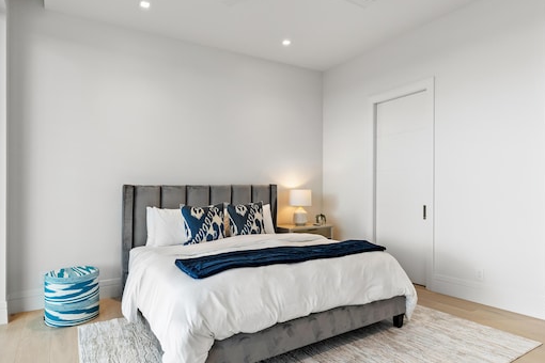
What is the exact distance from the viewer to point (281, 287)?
2235 mm

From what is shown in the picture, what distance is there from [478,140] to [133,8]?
3629 mm

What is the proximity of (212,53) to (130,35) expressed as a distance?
3.17ft

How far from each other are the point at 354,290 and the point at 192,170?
249 cm

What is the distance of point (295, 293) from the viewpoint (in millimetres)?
2268

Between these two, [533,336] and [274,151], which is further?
[274,151]

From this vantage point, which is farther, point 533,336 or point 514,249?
point 514,249

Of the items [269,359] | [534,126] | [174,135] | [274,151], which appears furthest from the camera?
[274,151]

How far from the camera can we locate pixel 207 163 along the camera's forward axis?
4.40 meters

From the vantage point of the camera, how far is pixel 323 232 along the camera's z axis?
4.81 meters

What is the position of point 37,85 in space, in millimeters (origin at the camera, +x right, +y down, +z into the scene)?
(-2277, -923, 3442)

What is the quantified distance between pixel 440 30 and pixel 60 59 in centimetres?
395

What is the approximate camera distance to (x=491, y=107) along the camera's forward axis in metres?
3.54

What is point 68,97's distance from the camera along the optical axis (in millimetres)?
3586

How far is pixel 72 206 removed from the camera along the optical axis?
3556 millimetres

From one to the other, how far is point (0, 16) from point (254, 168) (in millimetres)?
2984

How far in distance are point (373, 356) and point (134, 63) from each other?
368cm

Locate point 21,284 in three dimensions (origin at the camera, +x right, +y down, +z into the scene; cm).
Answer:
(-239, 98, 329)

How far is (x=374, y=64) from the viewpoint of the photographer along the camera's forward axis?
4.72 m

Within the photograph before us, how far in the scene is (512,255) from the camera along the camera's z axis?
333cm

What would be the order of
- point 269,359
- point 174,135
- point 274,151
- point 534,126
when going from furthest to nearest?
point 274,151 → point 174,135 → point 534,126 → point 269,359

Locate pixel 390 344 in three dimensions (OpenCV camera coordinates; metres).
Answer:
(0.86, 1.19, 2.59)

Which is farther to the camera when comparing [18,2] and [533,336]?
[18,2]
